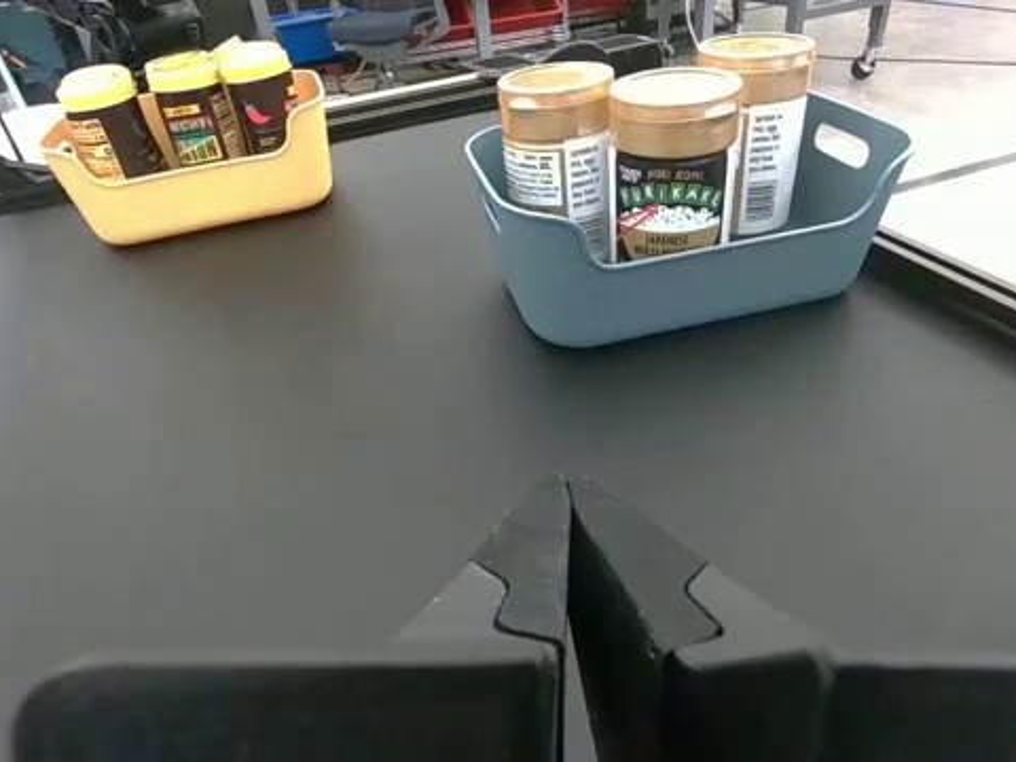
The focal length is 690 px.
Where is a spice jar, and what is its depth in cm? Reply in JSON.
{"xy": [674, 104], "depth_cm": 28.5}
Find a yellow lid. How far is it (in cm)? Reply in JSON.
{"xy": [94, 87], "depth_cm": 46.3}
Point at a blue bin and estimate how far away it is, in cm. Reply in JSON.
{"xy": [312, 43], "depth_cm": 355.8}
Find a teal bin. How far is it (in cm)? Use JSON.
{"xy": [593, 303], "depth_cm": 31.9}
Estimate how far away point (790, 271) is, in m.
0.33
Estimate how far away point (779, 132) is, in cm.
35.4
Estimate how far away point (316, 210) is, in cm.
53.3
